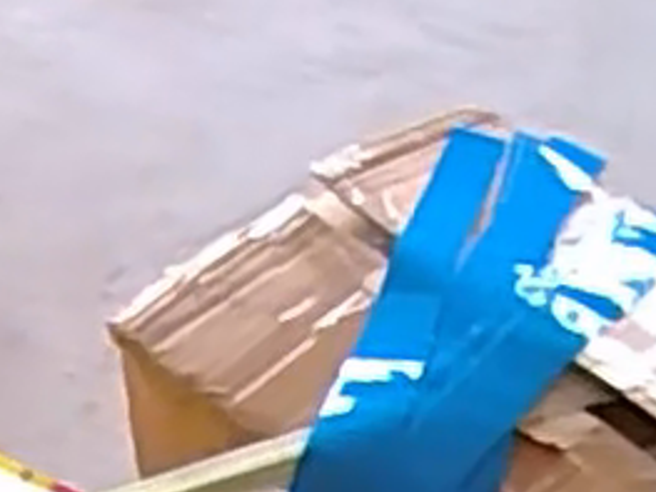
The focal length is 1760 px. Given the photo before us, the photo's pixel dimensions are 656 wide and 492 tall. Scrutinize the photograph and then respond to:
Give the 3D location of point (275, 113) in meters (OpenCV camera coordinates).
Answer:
(-0.057, -0.142, 1.893)

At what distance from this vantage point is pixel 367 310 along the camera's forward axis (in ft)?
3.558

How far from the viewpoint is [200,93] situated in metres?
1.925

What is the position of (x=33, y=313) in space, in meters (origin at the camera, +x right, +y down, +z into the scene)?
(-0.276, 0.063, 1.634)

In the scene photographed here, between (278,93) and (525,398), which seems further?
(278,93)

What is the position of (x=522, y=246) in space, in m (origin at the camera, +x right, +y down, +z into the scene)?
(0.128, 0.000, 1.178)

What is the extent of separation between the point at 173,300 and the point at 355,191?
0.157 meters

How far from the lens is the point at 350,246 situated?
3.769ft

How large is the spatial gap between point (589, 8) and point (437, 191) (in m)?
0.758

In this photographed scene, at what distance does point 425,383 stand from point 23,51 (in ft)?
3.621

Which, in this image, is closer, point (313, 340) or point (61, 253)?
point (313, 340)

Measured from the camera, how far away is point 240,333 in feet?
3.625

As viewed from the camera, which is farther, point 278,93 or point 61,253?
point 278,93

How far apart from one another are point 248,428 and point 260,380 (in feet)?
0.099

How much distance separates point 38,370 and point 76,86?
500 millimetres

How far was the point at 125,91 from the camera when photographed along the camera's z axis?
1952mm

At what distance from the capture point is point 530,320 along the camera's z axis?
3.619 ft

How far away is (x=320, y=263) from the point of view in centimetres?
112.9

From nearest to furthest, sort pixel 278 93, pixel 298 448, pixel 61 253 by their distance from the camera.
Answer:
1. pixel 298 448
2. pixel 61 253
3. pixel 278 93

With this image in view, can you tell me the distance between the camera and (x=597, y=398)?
104.9 centimetres

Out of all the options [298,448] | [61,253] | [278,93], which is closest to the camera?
[298,448]

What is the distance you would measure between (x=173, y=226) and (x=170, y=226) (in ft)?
0.053

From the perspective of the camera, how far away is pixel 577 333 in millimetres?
1088
